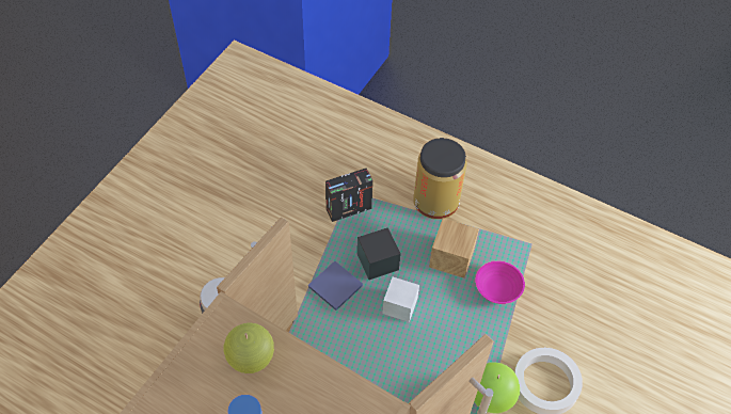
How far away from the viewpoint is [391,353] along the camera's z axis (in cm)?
136.4

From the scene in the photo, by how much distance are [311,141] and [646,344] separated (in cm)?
68.7

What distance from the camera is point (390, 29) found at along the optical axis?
2.893 metres

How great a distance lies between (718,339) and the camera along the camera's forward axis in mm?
1393

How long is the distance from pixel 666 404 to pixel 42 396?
0.962 meters

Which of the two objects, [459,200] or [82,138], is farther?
[82,138]

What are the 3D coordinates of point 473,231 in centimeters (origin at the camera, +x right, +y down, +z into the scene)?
(17.9, 4.0, 142.6)

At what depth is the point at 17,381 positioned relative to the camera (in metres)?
1.322

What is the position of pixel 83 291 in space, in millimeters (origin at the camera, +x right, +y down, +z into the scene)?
(-471, 142, 1415)

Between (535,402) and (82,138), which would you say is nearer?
(535,402)

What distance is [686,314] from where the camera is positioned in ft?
4.651

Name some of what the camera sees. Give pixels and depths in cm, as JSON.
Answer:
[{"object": "block", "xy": [454, 248], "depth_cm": 140.6}, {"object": "jar", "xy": [440, 178], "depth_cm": 141.3}, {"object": "cube", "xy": [378, 253], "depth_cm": 140.6}, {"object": "tile", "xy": [335, 285], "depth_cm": 142.4}]

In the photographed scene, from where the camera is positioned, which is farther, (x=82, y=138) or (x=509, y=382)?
(x=82, y=138)

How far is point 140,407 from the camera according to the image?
39.79 inches

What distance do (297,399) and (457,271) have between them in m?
0.493

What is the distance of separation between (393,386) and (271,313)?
0.737ft

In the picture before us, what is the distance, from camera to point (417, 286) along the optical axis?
1382mm

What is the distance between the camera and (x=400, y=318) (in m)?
1.397
